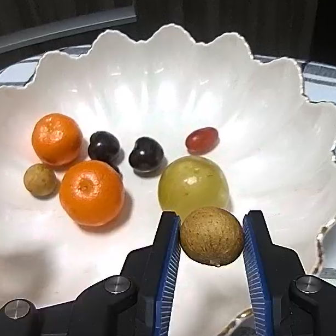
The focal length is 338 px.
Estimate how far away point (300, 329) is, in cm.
6.8
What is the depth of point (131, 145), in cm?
29.1
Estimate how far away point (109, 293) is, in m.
0.07
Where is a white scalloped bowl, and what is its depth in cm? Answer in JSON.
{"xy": [260, 91], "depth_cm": 28.1}
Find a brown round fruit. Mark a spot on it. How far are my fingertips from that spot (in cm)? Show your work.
Where the fingertips would meet: at (214, 223), depth: about 12.9 cm
Brown round fruit: at (210, 235), depth: about 10.9 cm
Forward = object depth - fingertip depth = 10.9 - 12.9 = -2.0 cm
Right of the fingertips: about -0.1 cm
Down from the fingertips: about -0.1 cm
Distance = sqrt(forward^2 + right^2 + down^2) = sqrt((-2.0)^2 + (-0.1)^2 + (-0.1)^2) = 2.0 cm
